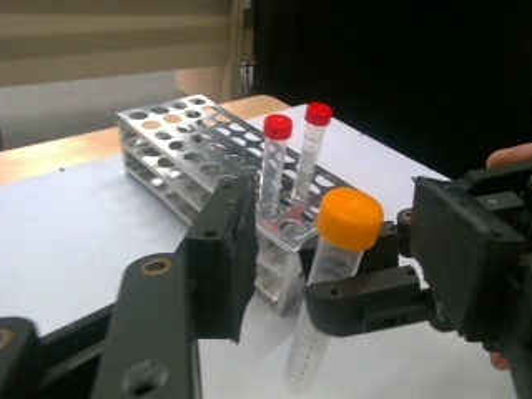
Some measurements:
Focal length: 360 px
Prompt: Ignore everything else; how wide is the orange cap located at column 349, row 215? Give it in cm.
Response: 2.0 cm.

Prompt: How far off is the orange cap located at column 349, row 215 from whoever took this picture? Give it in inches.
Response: 4.4 in.

